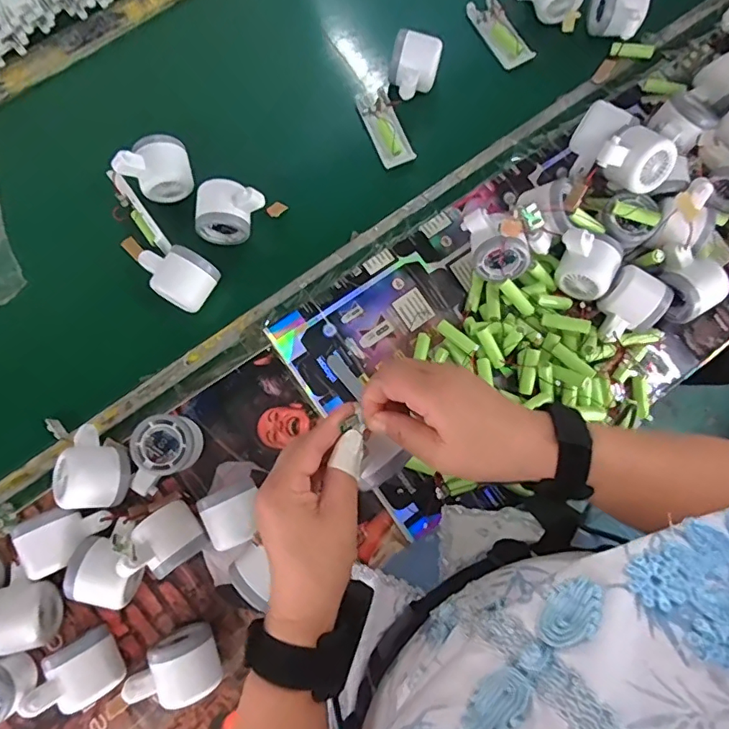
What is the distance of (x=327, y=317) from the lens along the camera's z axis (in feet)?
1.890

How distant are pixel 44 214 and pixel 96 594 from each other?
391 mm

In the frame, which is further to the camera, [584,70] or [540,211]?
[584,70]

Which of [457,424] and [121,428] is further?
[121,428]

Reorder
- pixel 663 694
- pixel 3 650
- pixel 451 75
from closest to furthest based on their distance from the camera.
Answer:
pixel 663 694 < pixel 3 650 < pixel 451 75

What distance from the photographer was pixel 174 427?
507mm

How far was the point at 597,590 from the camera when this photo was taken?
202mm

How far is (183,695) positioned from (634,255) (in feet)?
2.131

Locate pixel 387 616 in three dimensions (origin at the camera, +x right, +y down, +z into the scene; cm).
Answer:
(1.8, 19.2, 39.3)

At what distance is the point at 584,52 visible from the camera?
25.86 inches

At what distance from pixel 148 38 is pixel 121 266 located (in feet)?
1.058

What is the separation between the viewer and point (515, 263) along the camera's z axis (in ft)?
1.806

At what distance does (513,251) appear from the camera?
53.9cm

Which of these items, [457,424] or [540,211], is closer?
[457,424]

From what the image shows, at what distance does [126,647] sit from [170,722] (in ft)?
0.273

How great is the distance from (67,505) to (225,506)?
0.147 meters

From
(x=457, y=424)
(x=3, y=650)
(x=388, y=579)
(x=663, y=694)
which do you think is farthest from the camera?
(x=3, y=650)

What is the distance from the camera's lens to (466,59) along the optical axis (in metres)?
0.643

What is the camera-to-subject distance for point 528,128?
0.631 metres

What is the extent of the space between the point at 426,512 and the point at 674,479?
10.42 inches

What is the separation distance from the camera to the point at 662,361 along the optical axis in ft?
1.890

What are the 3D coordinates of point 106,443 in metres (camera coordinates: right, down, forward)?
(-0.267, 0.082, 0.534)

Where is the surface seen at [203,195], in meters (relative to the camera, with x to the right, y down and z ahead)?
(-0.177, -0.186, 0.567)
